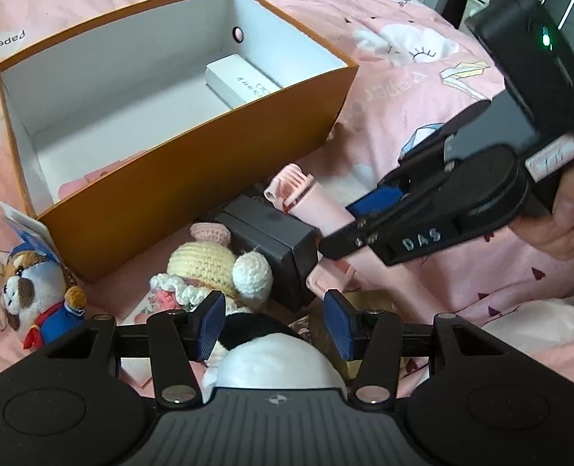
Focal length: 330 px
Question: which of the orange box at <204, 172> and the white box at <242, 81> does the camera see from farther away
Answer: the white box

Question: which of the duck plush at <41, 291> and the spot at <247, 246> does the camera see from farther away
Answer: the spot at <247, 246>

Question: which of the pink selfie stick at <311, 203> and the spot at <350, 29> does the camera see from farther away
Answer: the spot at <350, 29>

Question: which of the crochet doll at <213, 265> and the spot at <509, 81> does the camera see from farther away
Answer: the crochet doll at <213, 265>

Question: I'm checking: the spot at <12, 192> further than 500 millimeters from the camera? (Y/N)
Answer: N

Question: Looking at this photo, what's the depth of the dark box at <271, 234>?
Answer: 227 millimeters

